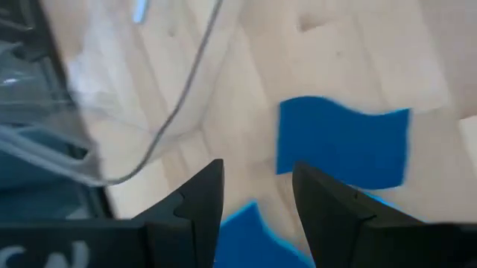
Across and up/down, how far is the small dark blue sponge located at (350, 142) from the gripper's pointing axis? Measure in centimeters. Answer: right by 8.8 centimeters, down by 2.6 centimeters
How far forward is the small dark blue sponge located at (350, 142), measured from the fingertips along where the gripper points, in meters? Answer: approximately 0.099 meters
